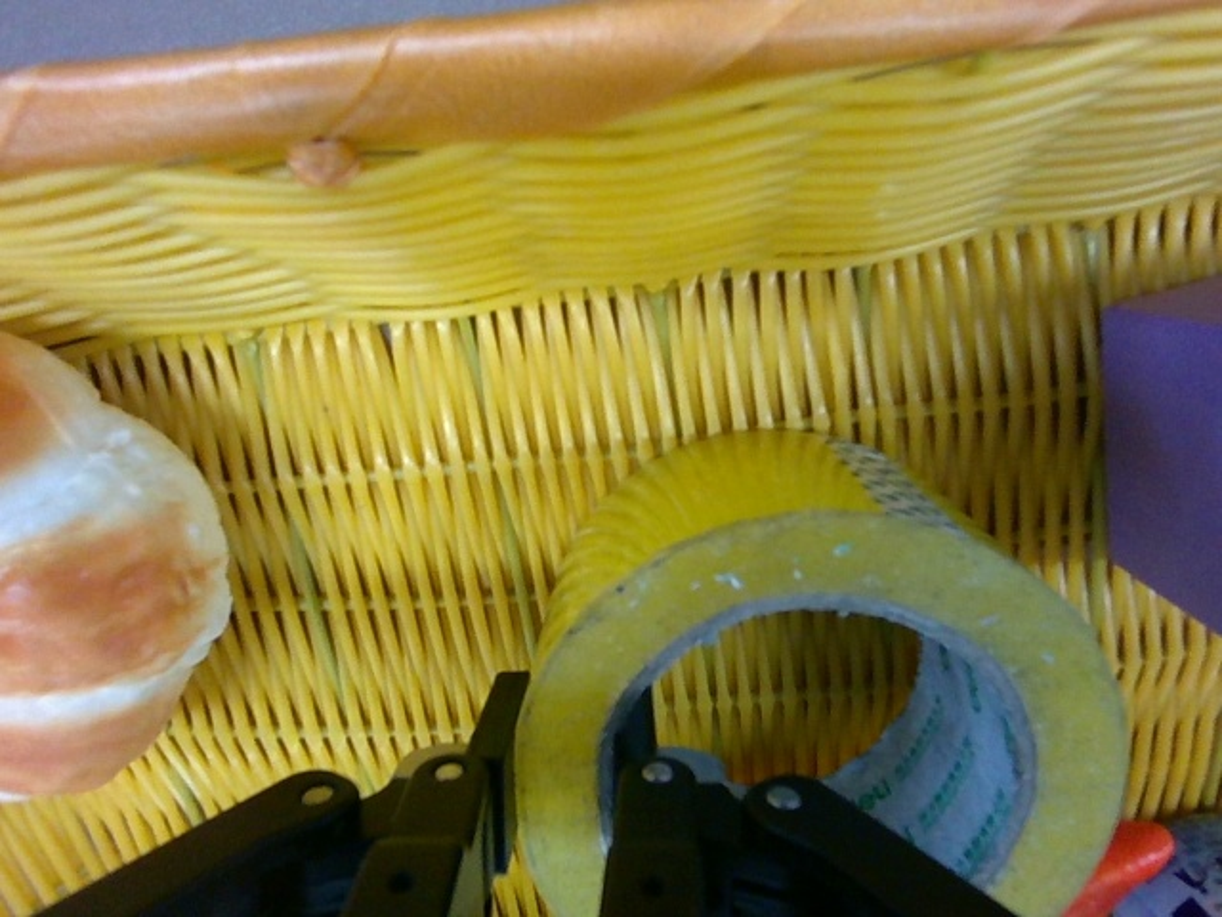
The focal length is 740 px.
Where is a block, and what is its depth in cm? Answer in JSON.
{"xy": [1165, 335], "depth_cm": 13.6}
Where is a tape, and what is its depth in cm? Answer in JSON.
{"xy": [999, 768], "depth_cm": 13.2}
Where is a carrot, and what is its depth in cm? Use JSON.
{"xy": [1142, 845], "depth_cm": 17.6}
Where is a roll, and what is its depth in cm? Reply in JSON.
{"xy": [111, 539], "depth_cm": 12.7}
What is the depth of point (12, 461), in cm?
12.3
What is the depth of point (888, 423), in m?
0.162
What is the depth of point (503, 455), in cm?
16.4
